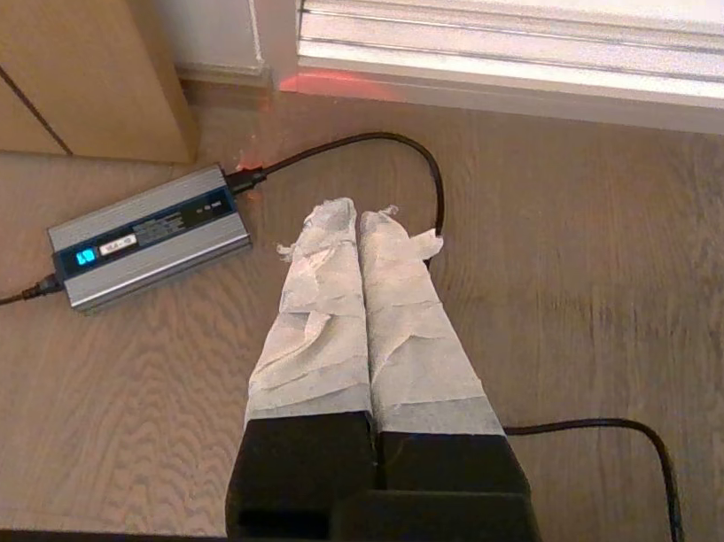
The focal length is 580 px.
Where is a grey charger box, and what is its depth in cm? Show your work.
Location: (131, 244)
Edge pixels: (58, 274), (235, 203)
Span in the image = sqrt((235 - 58)^2 + (274 - 203)^2) = 191 px
Actual span: about 22.8 cm
Depth = focal length * actual span / span in the image = 580 * 22.8 / 191 = 69.2 cm
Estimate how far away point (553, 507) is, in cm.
66.2
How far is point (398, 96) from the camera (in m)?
0.816
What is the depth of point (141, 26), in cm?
52.0
